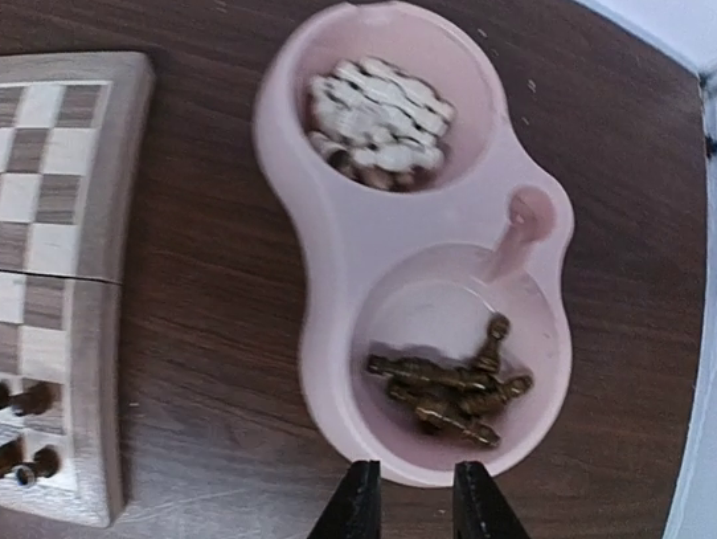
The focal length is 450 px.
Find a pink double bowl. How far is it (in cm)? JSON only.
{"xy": [410, 272], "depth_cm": 24.1}
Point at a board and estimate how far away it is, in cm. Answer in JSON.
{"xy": [61, 114], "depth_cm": 20.9}
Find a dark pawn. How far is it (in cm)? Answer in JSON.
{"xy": [35, 401], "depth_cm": 17.2}
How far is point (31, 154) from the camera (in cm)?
20.0
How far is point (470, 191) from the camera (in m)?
0.25
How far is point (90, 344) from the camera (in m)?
0.20
